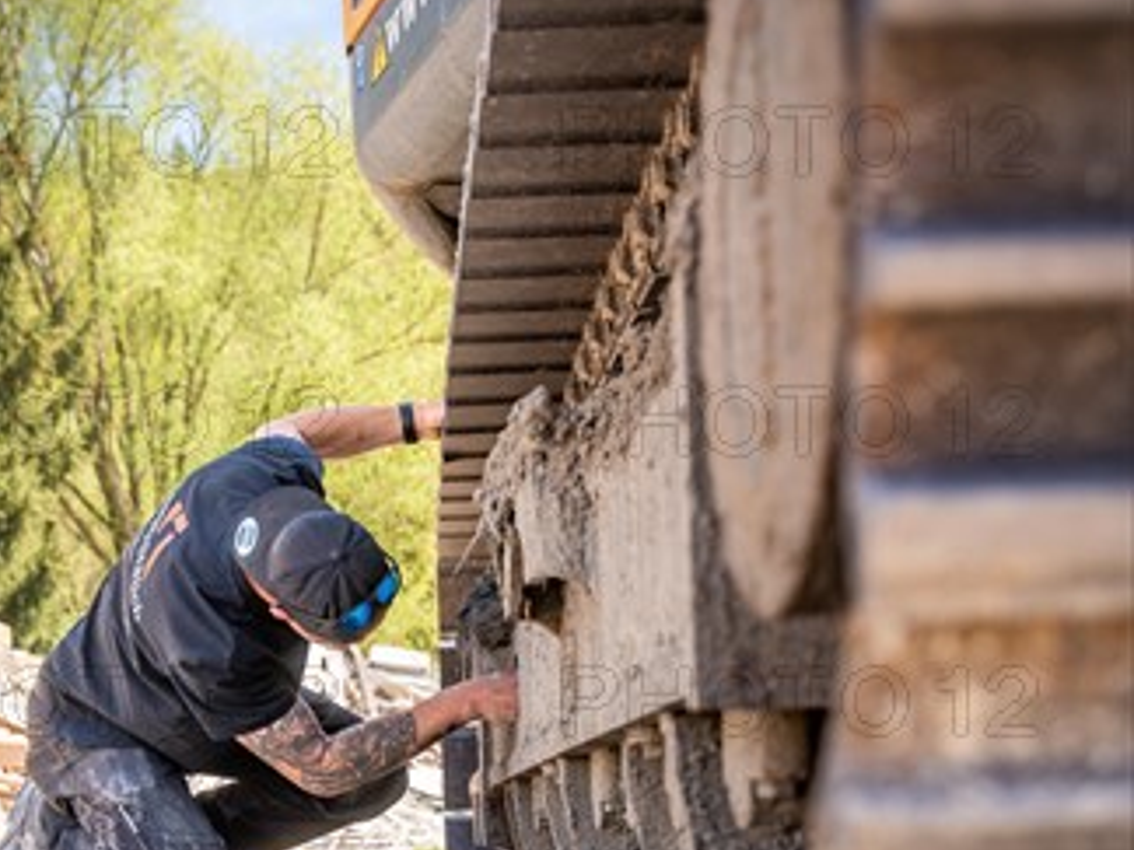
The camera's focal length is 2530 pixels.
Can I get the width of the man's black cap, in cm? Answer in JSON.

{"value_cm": 18}

